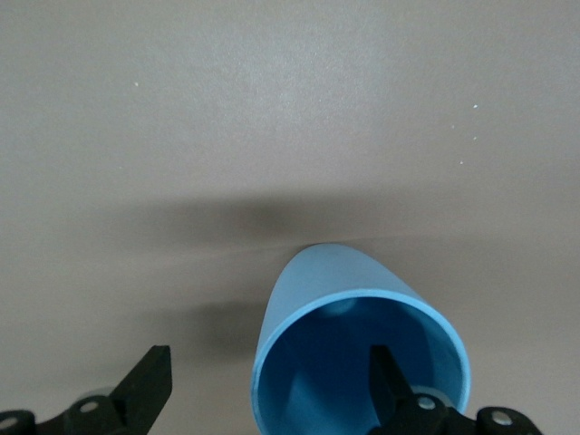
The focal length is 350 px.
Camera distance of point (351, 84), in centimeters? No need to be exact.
20 cm
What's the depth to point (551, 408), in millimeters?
255 mm
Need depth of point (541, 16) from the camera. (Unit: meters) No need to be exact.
0.19 m
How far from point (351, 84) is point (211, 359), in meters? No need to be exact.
0.19 m
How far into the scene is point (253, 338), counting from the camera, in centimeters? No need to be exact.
23 cm
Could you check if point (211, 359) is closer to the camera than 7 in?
No
